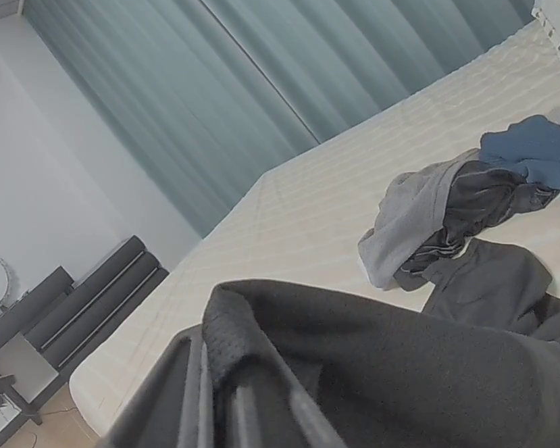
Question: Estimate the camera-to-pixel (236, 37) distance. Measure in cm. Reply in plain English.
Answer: 174 cm.

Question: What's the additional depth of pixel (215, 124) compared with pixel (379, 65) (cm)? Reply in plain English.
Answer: Depth difference is 69 cm.

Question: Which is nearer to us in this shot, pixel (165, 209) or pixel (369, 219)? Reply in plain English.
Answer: That's pixel (369, 219).

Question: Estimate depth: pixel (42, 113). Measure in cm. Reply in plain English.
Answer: Close to 238 cm.

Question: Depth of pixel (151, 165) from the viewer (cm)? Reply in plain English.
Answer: Estimated at 286 cm.

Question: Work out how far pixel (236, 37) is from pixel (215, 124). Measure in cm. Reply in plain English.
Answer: About 64 cm apart.

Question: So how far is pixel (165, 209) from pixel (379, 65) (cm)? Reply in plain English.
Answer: Around 220 cm, point to point.

